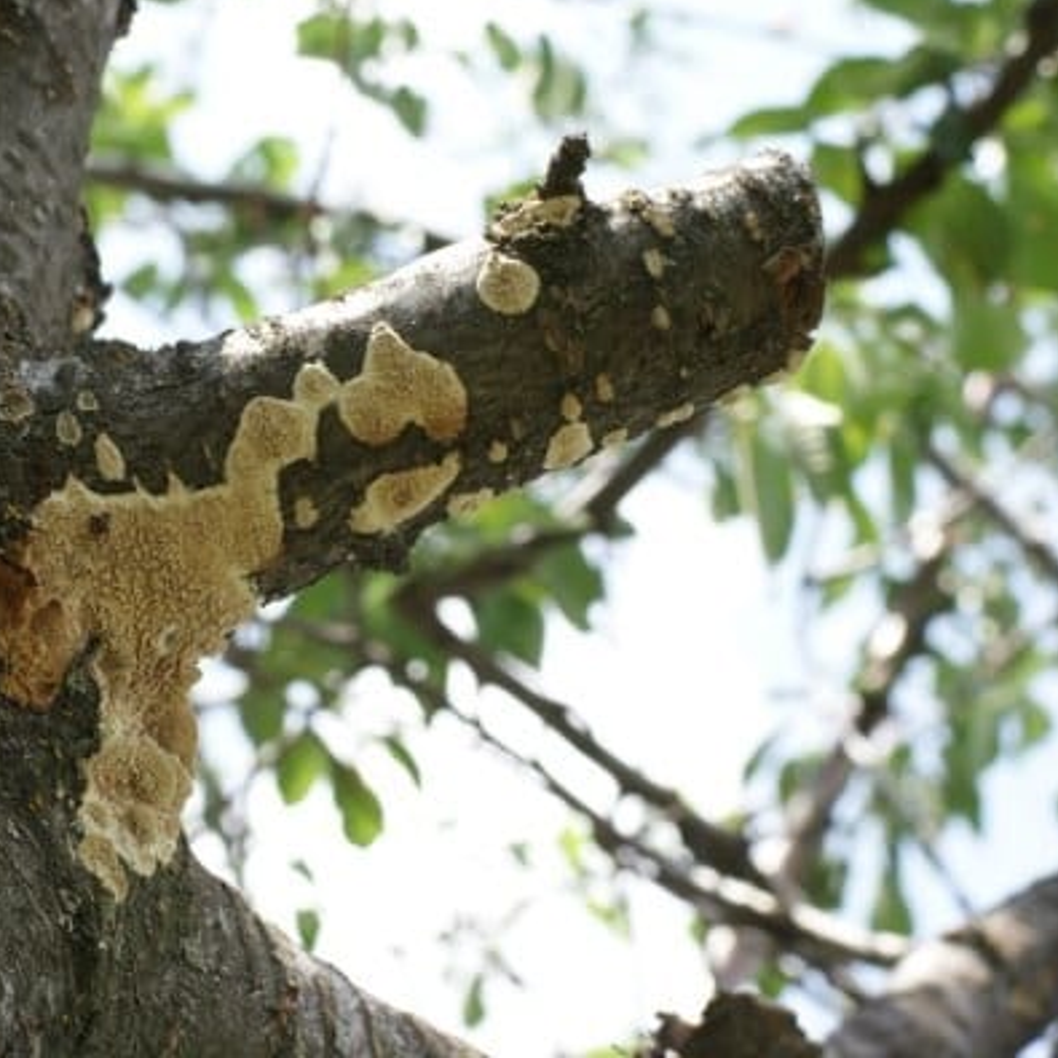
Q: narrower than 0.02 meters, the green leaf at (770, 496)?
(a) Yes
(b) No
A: (b) No
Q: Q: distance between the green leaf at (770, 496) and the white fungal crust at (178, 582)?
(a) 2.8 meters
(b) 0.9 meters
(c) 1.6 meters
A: (b) 0.9 meters
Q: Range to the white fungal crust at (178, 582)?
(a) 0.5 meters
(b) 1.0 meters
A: (b) 1.0 meters
